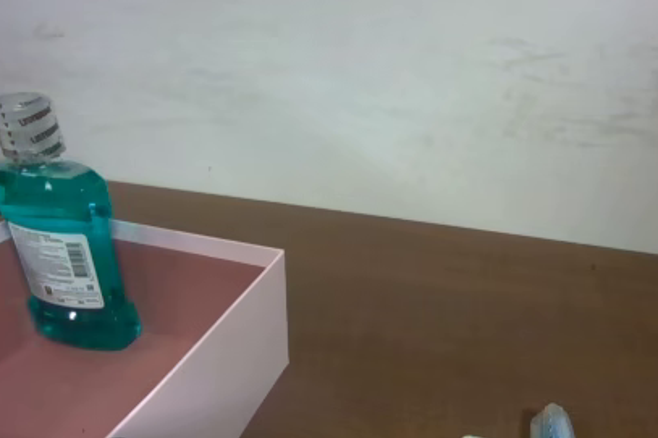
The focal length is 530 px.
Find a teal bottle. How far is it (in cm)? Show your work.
Location: (46, 189)
Opposite edges: (13, 94), (103, 348)
Apparent span = sqrt((103 - 13)**2 + (348 - 94)**2) = 269 px
True span ~ 17.3 cm
Distance = focal length * true span / apparent span = 530 * 17.3 / 269 = 34.1 cm
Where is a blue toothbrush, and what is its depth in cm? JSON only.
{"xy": [552, 437], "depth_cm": 31.3}
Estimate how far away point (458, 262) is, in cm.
54.8
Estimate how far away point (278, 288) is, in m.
0.338
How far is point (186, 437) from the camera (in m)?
0.246
